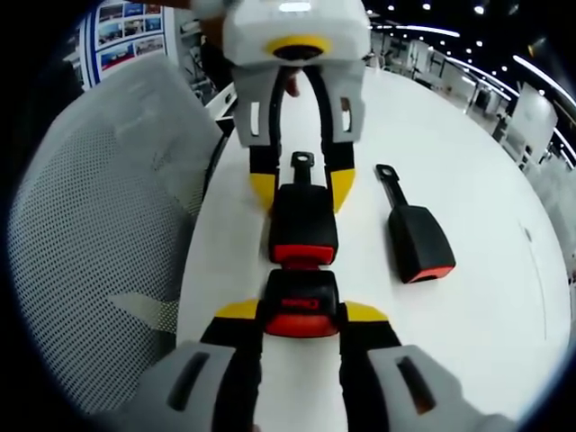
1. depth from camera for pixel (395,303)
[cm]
13.0
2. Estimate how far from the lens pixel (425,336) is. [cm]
11.0
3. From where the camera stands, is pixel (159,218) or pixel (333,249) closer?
pixel (333,249)
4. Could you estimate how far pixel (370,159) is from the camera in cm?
24.0
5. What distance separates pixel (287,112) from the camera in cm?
33.2
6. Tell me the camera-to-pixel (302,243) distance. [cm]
12.7
